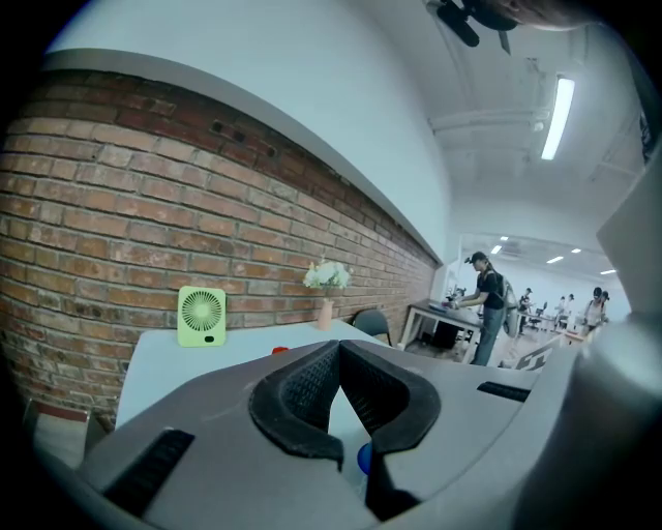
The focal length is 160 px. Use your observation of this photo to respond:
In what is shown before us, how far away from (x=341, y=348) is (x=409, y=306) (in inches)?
74.16

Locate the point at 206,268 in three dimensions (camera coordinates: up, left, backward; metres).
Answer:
(-0.015, 0.373, -0.376)

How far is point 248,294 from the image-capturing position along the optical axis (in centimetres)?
47.9

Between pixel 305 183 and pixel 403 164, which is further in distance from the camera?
pixel 403 164

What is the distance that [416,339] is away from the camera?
2.379 m

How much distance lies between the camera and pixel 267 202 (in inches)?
18.84

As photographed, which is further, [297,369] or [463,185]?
[463,185]

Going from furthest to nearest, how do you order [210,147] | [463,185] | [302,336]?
1. [463,185]
2. [302,336]
3. [210,147]

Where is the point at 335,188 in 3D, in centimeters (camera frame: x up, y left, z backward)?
(34.2, 0.2, -67.7)

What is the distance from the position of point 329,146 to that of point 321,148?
3.7cm

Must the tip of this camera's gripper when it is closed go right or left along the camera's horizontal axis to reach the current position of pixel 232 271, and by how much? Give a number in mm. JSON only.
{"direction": "left", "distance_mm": 328}

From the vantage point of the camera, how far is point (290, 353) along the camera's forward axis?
88mm

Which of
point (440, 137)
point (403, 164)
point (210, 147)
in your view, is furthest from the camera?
point (440, 137)

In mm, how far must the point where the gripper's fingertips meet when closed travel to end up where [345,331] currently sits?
614

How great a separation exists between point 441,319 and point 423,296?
2.724 ft

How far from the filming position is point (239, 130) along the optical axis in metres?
0.357

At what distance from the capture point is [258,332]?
1.585 ft

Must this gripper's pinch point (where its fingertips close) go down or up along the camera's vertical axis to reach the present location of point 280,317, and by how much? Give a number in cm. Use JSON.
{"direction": "down", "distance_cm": 15.7}

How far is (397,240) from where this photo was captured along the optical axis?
120.8cm

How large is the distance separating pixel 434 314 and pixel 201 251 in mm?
1874

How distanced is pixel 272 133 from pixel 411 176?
0.882 meters

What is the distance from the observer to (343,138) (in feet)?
1.561

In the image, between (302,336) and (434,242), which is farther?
(434,242)

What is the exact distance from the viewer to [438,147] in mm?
1461

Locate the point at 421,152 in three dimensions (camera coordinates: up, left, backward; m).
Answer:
(0.913, -0.701, -1.038)

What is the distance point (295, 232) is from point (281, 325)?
0.370 metres

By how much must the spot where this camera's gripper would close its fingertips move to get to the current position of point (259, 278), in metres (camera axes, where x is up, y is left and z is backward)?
(0.001, 0.269, -0.389)
